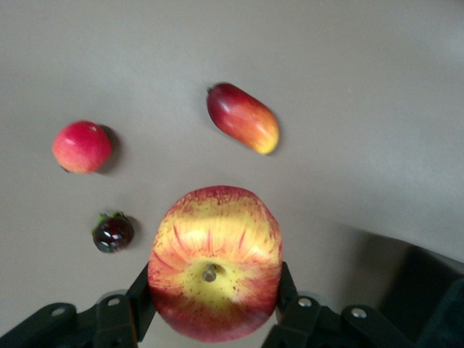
Q1. Can I get the width of the smooth red round fruit at (81, 148)? No need to be exact.
A1. around 79 millimetres

